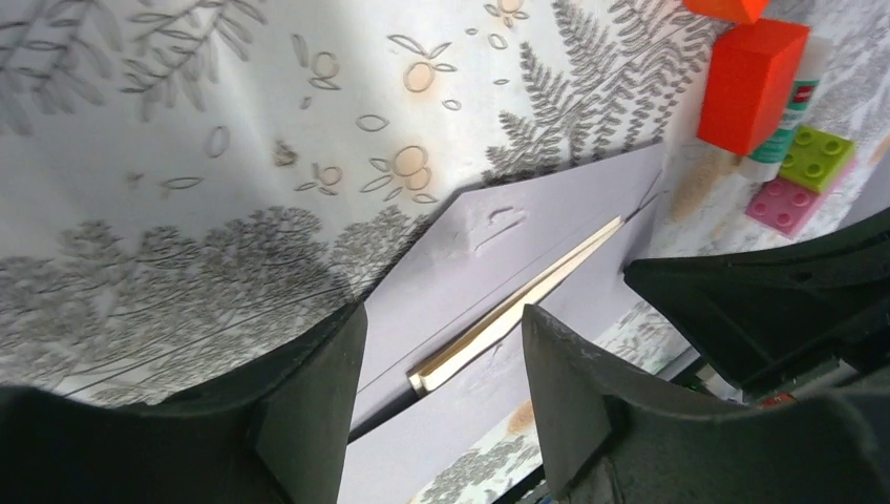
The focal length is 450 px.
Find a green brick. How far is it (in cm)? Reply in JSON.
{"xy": [817, 158], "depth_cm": 28.6}
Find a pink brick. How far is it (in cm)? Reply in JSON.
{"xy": [782, 202], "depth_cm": 31.0}
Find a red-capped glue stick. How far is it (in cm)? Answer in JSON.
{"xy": [772, 122], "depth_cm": 20.6}
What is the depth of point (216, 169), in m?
0.104
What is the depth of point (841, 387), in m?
0.192
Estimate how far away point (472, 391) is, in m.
0.230
